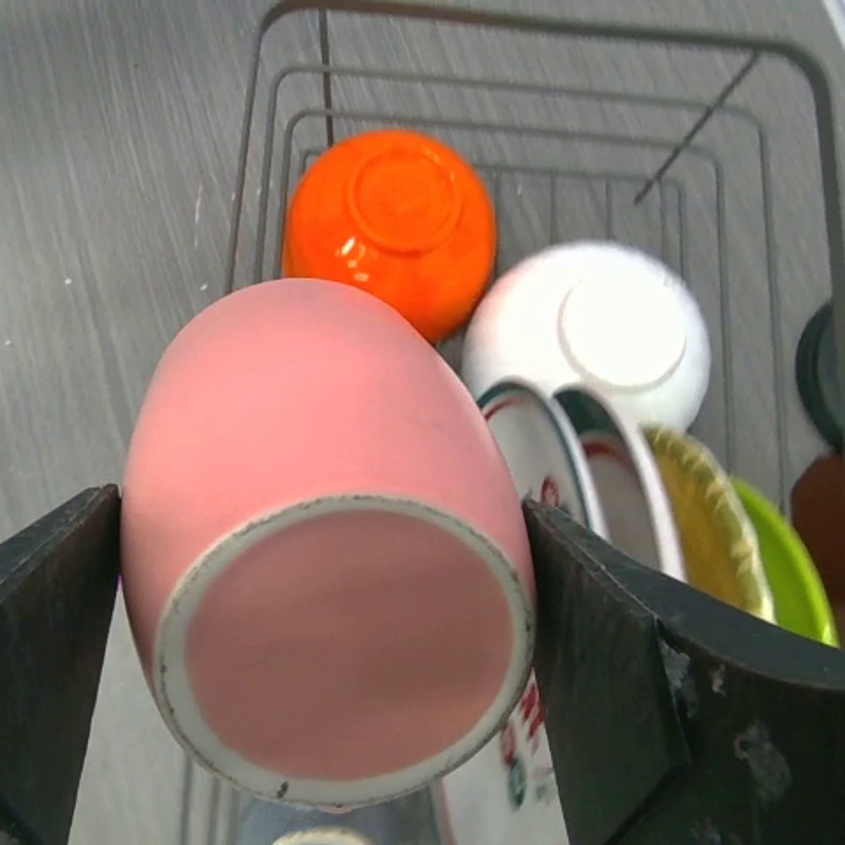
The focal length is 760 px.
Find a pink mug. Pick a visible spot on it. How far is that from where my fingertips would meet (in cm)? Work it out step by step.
Where the fingertips would meet: at (319, 511), depth ≈ 14.9 cm
Pink mug: at (328, 564), depth ≈ 10.5 cm
Forward = object depth − fingertip depth = 10.5 − 14.9 = -4.4 cm
Right of the fingertips ≈ 0.2 cm
Down from the fingertips ≈ 0.2 cm
Total distance = √(forward² + right² + down²) = √((-4.4)² + 0.2² + 0.2²) = 4.4 cm
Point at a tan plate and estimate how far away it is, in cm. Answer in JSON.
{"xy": [717, 536], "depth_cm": 23.6}
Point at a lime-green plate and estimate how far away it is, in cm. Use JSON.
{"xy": [800, 597], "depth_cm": 29.2}
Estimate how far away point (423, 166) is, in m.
0.344
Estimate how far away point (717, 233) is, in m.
0.436
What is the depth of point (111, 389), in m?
0.401
